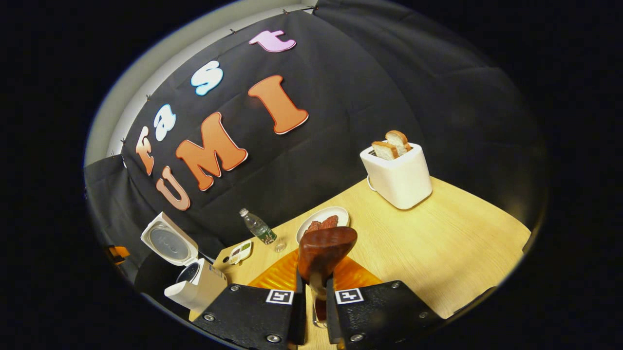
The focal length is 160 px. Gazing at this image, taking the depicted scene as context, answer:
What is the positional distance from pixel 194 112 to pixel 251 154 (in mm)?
419

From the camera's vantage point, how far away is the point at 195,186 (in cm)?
66.1

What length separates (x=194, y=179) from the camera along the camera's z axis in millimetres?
651

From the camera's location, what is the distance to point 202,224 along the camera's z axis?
0.712 meters

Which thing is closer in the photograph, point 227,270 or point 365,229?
point 365,229

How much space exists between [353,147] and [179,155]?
0.890 metres

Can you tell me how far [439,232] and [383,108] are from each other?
63.7cm

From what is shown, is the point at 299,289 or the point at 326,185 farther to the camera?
the point at 326,185

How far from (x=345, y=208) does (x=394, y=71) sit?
0.758 m

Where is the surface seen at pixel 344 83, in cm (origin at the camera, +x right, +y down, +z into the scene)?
(15.0, -47.5, 58.6)

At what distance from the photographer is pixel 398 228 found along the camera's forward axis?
314mm

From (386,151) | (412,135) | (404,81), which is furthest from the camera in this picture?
(412,135)

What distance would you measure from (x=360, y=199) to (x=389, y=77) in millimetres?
701

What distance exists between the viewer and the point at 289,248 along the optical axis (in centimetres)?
49.5

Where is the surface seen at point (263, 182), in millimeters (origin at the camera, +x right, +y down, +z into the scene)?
(-221, 37, 691)

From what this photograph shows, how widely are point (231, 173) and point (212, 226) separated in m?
0.408

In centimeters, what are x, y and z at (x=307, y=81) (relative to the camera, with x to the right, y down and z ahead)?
(-1.8, -47.4, 58.0)

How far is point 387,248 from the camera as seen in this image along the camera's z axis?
282 mm

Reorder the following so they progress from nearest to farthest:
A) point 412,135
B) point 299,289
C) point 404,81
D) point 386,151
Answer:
1. point 299,289
2. point 386,151
3. point 404,81
4. point 412,135

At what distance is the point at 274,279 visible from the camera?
0.081 metres

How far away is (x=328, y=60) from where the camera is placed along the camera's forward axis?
549mm

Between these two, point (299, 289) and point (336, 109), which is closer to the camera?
point (299, 289)

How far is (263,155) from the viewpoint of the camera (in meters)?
0.657
